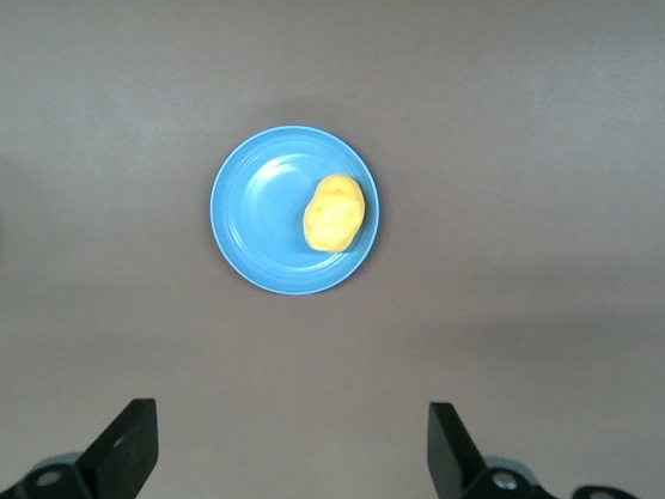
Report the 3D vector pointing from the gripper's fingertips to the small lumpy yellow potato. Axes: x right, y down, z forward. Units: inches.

[0.7, -3.5, 13.9]

